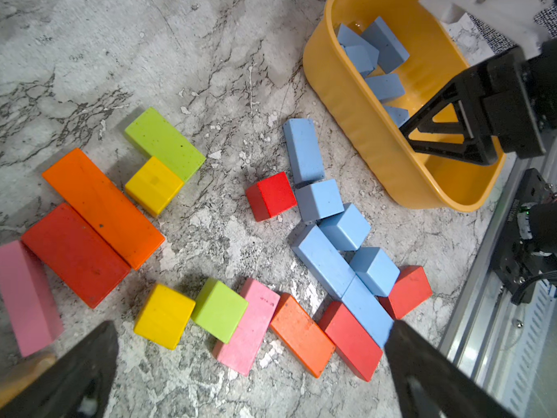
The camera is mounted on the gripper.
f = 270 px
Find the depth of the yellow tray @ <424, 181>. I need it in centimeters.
25.3

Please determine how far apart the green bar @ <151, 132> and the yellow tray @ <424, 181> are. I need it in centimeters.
24.4

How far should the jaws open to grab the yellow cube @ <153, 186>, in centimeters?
2.9

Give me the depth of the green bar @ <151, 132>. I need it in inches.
8.3

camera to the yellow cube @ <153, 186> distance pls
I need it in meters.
0.189

